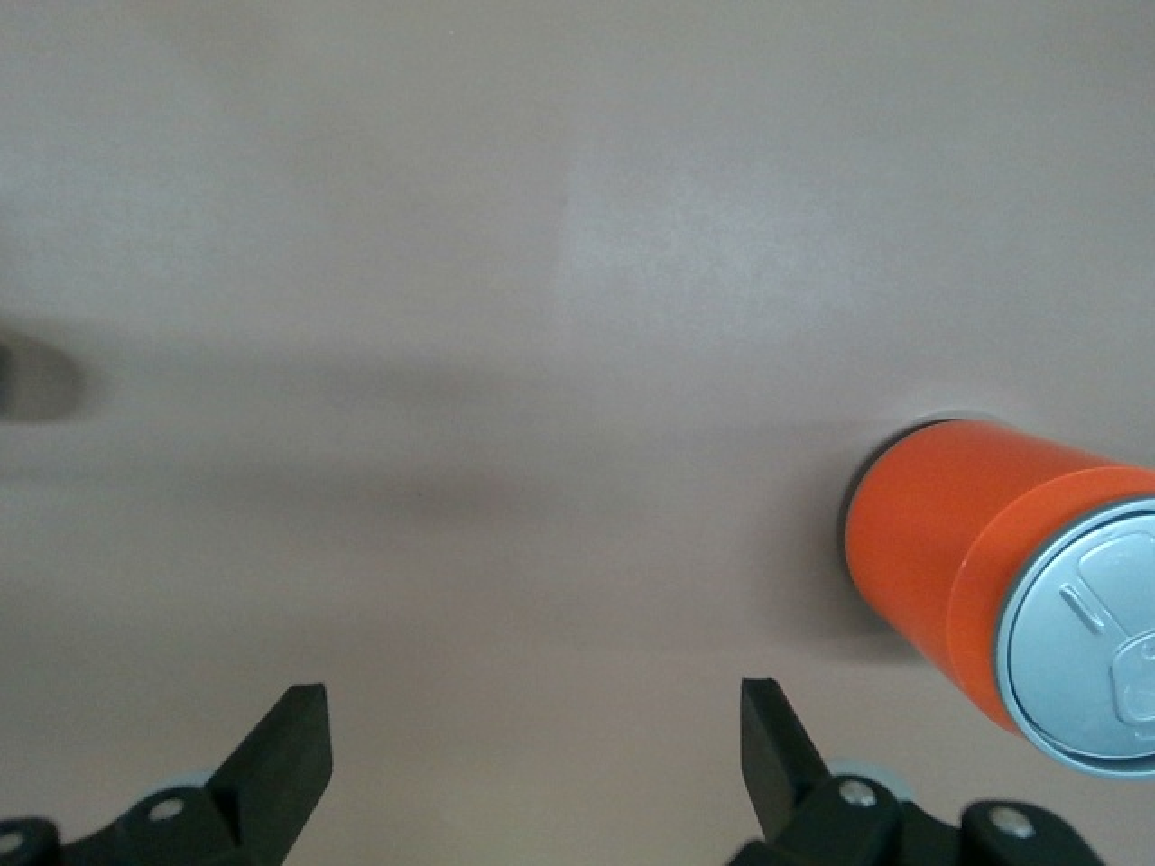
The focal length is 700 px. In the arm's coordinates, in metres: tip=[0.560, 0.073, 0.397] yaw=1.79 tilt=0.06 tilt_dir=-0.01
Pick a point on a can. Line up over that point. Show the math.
Can: at (1000, 542)
Spot straight below the gripper: (570, 424)
Gap right in the image ≈ 0.247 m
Gap up in the image ≈ -0.042 m
Image right, in the arm's axes = (cos(yaw), sin(yaw)) = (cos(1.79), sin(1.79)) = (-0.217, 0.976)
Image up, in the arm's axes = (-sin(yaw), cos(yaw)) = (-0.976, -0.217)
Move = gap right × image right + gap up × image up = 0.247 × (-0.217, 0.976) + (-0.042) × (-0.976, -0.217) = (-0.013, 0.250) m
Target = tip + move = (0.560, 0.073) + (-0.013, 0.250) = (0.547, 0.323) m
Length of the move = √((-0.013)² + 0.250²) = 0.250 m
Lined up already (within 0.02 m)? 0.250 ≥ 0.02, so no
